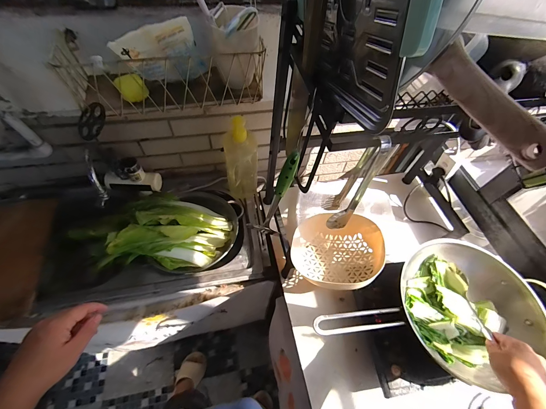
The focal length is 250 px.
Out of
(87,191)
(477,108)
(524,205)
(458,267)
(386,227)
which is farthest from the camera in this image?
(524,205)

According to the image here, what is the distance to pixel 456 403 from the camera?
1.883 ft

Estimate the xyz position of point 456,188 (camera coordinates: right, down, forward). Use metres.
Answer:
(0.569, -0.051, 0.788)

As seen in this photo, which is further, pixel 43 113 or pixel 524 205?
pixel 524 205

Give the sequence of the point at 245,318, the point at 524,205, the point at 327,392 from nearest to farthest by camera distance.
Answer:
the point at 327,392 < the point at 245,318 < the point at 524,205

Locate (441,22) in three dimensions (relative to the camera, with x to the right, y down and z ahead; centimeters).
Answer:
(18.2, -19.7, 27.5)

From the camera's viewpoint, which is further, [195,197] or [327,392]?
[195,197]

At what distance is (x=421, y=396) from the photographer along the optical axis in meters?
0.588

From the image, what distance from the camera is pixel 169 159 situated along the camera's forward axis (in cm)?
79.7

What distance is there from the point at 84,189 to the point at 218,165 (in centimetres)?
44.9

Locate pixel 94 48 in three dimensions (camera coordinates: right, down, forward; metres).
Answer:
(-0.332, -0.291, 0.473)

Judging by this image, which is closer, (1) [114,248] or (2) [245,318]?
(1) [114,248]

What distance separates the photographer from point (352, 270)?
65.2cm

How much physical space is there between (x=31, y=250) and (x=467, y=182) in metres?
1.342

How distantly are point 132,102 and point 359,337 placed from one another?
0.708 m

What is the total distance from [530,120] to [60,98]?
82.0cm

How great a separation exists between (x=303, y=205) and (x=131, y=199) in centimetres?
56.3

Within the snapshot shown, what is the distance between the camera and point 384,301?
60.6 centimetres

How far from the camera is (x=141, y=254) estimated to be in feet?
2.264

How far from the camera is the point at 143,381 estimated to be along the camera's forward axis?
1175 millimetres

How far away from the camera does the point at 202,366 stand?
3.903 feet

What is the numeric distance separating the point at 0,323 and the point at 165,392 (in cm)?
81.0

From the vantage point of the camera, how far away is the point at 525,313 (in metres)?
0.556
